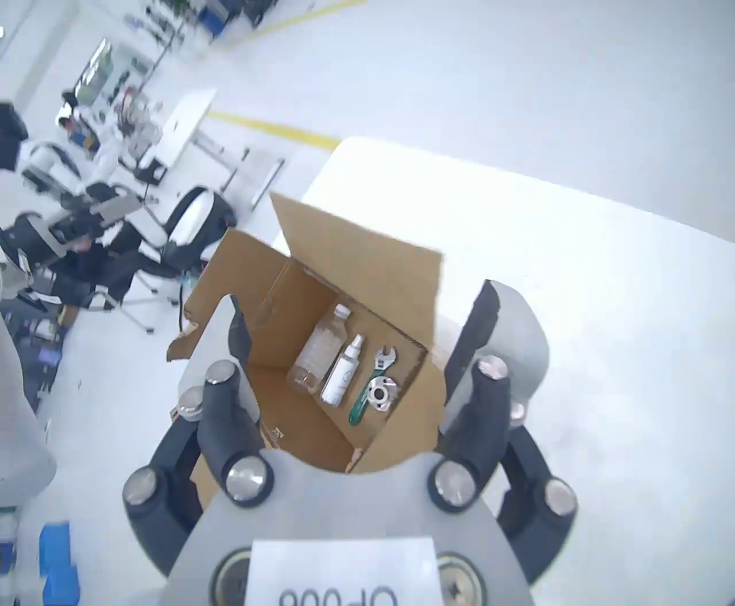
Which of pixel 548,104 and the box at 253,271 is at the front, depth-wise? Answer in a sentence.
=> In the comparison between pixel 548,104 and the box at 253,271, the closer to the camera is the box at 253,271.
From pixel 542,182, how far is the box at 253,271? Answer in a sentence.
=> Between pixel 542,182 and the box at 253,271, the distance is 48.9 centimeters.
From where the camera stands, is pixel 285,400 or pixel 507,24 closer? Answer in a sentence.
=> From the camera's viewpoint, the closer of pixel 285,400 and pixel 507,24 is pixel 285,400.
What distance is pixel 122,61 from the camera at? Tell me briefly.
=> Measured from the camera, pixel 122,61 is 439.3 centimeters away.
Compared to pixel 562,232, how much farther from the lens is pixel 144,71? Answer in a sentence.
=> From the camera, pixel 144,71 is more distant than pixel 562,232 by 425.4 centimeters.
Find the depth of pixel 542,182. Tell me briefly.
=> In camera coordinates, pixel 542,182 has a depth of 42.8 centimeters.
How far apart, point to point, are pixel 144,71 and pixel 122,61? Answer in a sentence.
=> The vector from pixel 144,71 to pixel 122,61 has a length of 37.3 centimeters.
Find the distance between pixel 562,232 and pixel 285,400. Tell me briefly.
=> Going straight from pixel 562,232 to pixel 285,400 covers 52.9 centimeters.
